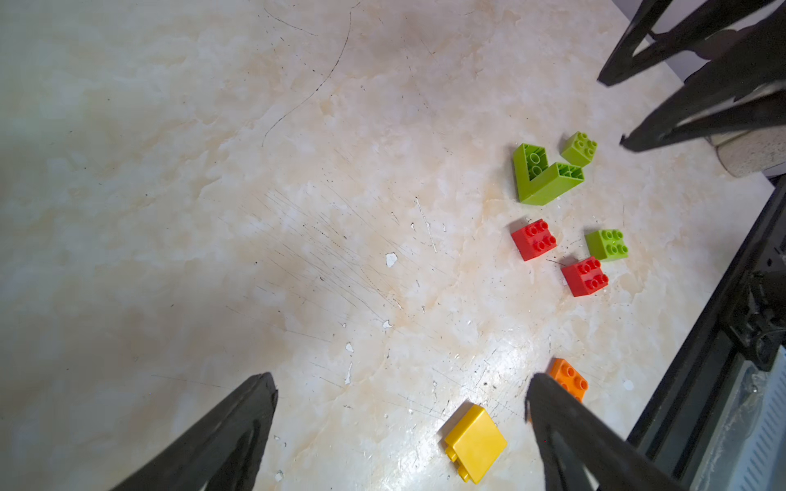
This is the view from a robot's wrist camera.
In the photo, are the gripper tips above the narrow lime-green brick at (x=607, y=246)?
No.
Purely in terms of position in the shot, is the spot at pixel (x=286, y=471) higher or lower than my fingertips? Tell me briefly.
The spot at pixel (x=286, y=471) is lower in the shot.
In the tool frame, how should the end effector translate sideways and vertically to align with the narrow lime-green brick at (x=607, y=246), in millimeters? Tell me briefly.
Move 236 mm right and 61 mm down.
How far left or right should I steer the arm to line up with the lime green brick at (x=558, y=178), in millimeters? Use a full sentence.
Centering the tool tip on the lime green brick at (x=558, y=178) calls for a sideways translation of 161 mm right.
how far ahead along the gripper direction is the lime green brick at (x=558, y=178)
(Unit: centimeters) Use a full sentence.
The axial distance from the jaws to the lime green brick at (x=558, y=178) is 20.5 cm.
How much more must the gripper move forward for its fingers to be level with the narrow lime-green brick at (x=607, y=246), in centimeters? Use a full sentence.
Moving straight along its axis, the tool tip reaches the level of the narrow lime-green brick at (x=607, y=246) after 20.5 cm.
